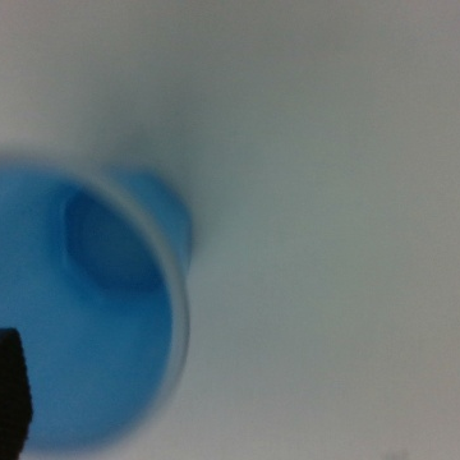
Q: how far left or right do the fingers have to go to be in line with the cup
Reply in plain English.
A: Looks like 0.069 m to the left.
Q: gripper pushed 0.032 m where it points... still short of the cup?
A: yep
Q: The cup relative to the end effector axis, up/down, as seen from the wrist camera? Reply in plain English.
A: That's 0.002 m up, gripper frame.
